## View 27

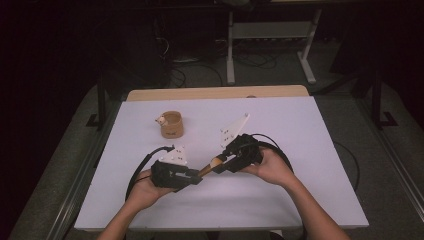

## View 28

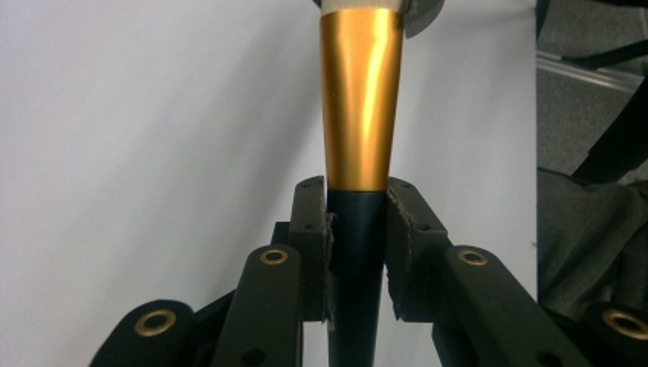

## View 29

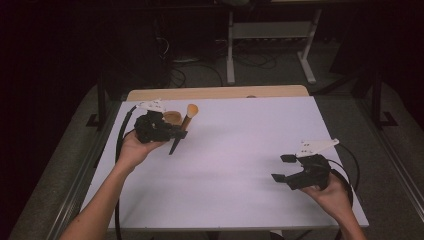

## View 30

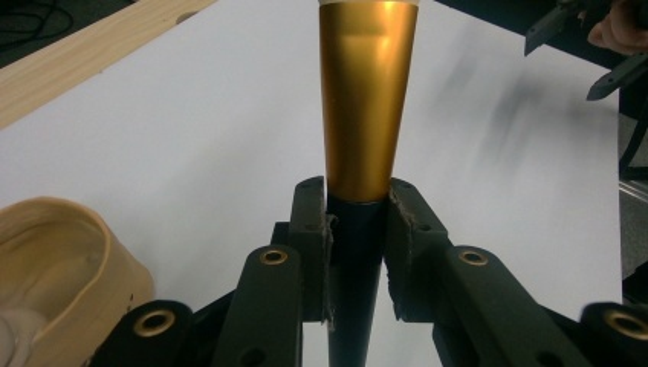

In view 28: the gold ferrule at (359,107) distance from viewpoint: 8.0 cm
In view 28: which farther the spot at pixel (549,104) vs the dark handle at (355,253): the spot at pixel (549,104)
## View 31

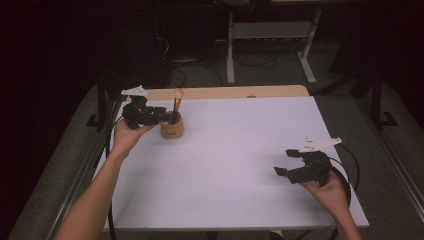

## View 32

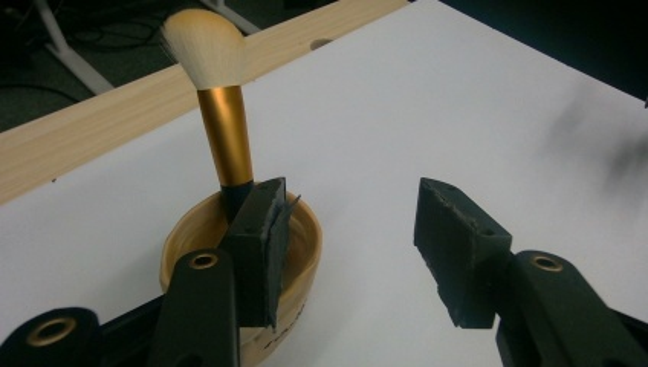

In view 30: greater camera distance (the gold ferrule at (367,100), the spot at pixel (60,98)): the spot at pixel (60,98)
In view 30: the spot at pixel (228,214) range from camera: 25.7 cm
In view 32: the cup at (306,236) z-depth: 17.6 cm
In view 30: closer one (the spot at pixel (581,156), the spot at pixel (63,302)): the spot at pixel (63,302)
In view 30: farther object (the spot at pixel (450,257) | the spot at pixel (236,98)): the spot at pixel (236,98)
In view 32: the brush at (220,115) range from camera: 14.2 cm
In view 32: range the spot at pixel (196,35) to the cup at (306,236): 10.5 cm
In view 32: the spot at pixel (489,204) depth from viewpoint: 30.5 cm
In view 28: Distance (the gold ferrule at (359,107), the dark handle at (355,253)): 3.8 cm
